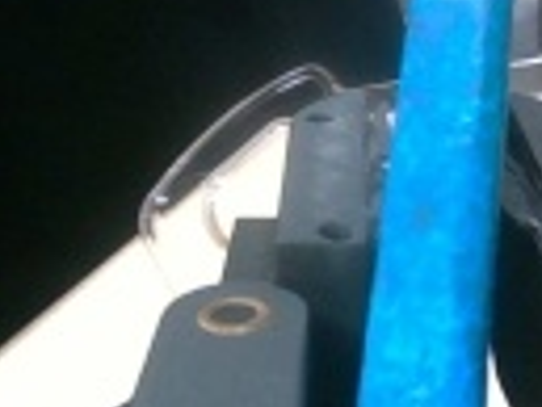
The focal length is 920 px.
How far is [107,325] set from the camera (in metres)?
0.644

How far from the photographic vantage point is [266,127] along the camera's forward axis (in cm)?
42.8

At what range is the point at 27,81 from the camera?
4.873ft

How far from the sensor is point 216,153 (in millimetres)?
407

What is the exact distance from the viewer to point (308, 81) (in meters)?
0.451

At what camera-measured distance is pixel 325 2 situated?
1704mm

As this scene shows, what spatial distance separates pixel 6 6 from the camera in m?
1.460

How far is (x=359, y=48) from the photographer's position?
1.746 metres
